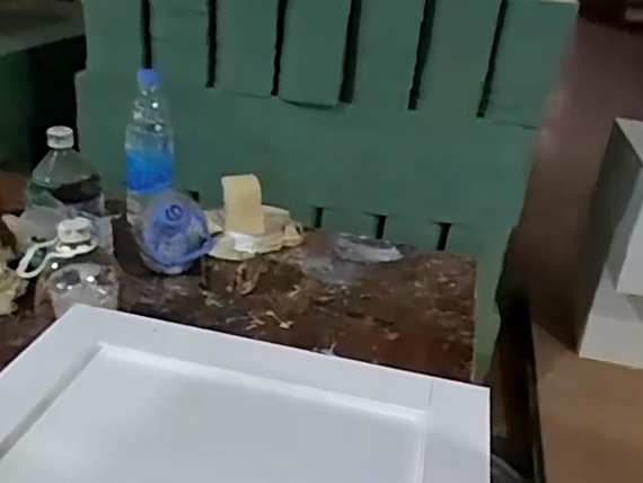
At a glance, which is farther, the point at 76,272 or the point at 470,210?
the point at 470,210

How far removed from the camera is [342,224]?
1456 mm

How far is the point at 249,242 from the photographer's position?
2.551 feet

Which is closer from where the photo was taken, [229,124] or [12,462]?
[12,462]

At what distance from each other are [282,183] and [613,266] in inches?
33.49

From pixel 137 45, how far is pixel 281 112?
0.974 ft

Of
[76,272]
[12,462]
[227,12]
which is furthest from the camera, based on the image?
[227,12]

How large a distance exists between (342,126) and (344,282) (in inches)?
23.22

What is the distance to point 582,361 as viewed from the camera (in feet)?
5.909

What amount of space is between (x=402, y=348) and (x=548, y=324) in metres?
1.175

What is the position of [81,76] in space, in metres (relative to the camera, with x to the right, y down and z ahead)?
(-0.481, -0.332, 1.349)

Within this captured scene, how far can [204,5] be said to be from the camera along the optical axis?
1234mm

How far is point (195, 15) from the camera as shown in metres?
1.246

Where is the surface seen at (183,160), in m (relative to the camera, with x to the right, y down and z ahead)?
(-0.285, -0.166, 1.387)

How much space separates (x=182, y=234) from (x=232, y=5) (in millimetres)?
681

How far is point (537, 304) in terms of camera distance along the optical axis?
5.677ft

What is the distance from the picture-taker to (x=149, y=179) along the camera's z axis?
34.09 inches

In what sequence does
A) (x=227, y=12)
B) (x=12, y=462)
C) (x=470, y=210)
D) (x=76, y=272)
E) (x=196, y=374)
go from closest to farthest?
(x=12, y=462) < (x=196, y=374) < (x=76, y=272) < (x=227, y=12) < (x=470, y=210)

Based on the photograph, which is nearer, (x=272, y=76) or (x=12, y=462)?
(x=12, y=462)

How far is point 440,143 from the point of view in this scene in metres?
1.319

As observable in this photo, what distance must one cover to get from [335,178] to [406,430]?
939 millimetres

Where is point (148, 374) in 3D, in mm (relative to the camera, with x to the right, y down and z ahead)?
(-132, 101, 512)

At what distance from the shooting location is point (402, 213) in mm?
1452
